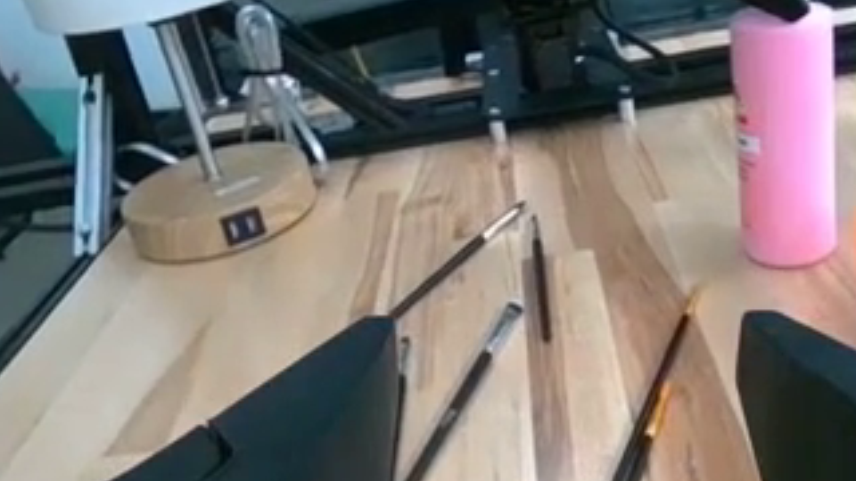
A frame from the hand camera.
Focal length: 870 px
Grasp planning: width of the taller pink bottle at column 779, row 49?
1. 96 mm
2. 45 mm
2
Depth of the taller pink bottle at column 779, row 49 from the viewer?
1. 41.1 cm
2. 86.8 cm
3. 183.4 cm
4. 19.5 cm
1
